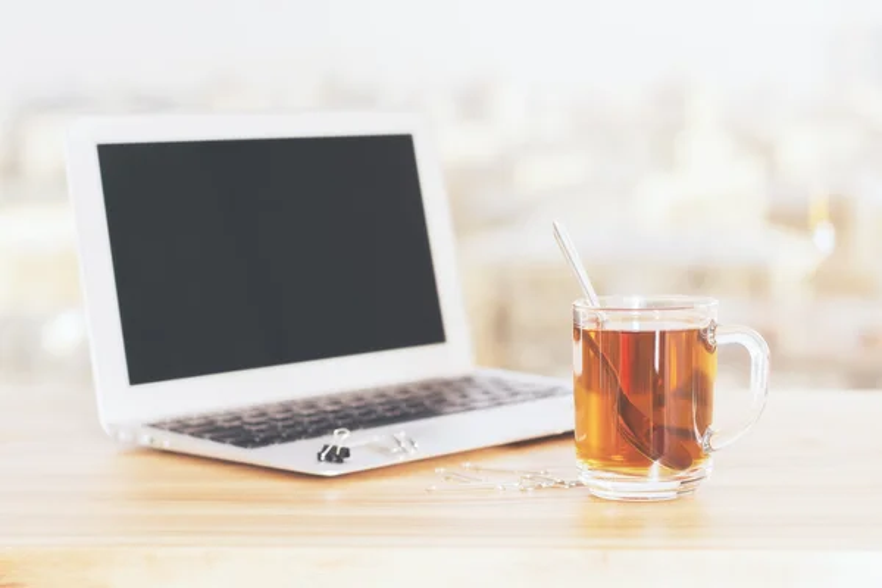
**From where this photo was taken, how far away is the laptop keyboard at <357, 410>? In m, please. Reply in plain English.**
Approximately 1.19 m.

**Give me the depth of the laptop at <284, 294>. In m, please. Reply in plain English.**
1.27 m from the camera.

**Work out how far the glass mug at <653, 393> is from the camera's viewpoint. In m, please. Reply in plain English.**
Depth: 1.00 m.

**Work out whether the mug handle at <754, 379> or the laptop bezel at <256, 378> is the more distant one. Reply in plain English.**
It's the laptop bezel.

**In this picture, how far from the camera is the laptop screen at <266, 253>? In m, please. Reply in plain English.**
The camera is 1.27 m from the laptop screen at <266, 253>.

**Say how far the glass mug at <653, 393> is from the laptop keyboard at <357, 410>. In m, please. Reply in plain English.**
That's roughly 0.25 m.

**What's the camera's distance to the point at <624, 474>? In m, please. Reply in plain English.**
Roughly 0.99 m.

